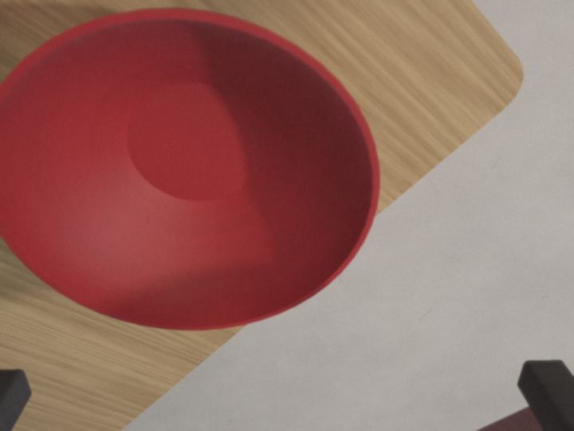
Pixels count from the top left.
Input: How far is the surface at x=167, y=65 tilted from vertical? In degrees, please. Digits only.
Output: 51
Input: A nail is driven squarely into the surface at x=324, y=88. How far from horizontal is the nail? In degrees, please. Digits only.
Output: 29
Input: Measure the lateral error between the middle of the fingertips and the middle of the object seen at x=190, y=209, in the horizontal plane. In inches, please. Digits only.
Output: 1.1
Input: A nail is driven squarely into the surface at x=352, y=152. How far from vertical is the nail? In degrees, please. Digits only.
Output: 60
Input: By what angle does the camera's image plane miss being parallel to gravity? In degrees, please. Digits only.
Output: 51
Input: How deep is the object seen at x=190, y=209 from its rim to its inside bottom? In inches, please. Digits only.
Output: 1.2
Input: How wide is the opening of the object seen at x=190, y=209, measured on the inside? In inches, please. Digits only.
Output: 3.5
